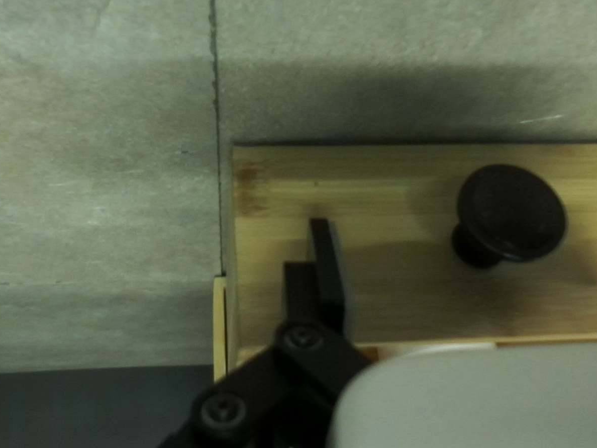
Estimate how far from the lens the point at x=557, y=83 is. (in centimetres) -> 17.2 cm, roughly.
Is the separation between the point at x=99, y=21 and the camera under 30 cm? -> yes
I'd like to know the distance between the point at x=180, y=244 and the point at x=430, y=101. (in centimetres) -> Just about 14.4 cm.
